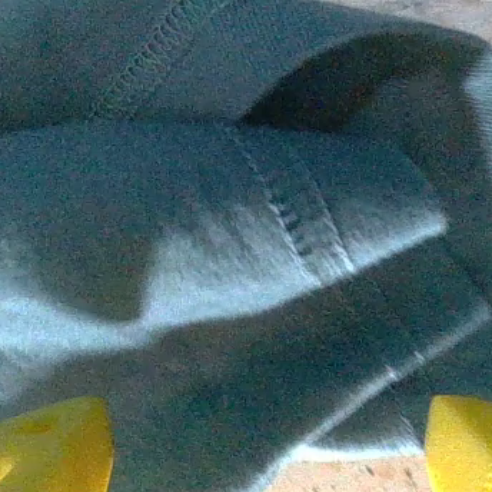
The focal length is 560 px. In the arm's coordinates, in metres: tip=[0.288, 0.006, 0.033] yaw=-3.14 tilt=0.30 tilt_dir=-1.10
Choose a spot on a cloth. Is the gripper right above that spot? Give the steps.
Cloth: at (215, 203)
Where the gripper would land: (277, 382)
Gap right in the picture ~ -0.007 m
Gap up in the picture ~ 0.037 m
Picture right, in the arm's axes = (cos(yaw), sin(yaw)) = (cos(-3.14), sin(-3.14)) = (-1.000, -0.002)
Picture up, in the arm's axes = (-sin(yaw), cos(yaw)) = (0.002, -1.000)
Move = gap right * picture right + gap up * picture up = -0.007 * (-1.000, -0.002) + 0.037 * (0.002, -1.000) = (0.007, -0.037) m
Goal = tip + move = (0.288, 0.006) + (0.007, -0.037) = (0.295, -0.031) m
Length of the move = sqrt(0.007**2 + (-0.037)**2) = 0.038 m
Lined up (within 0.02 m)? 0.038 >= 0.02, so no
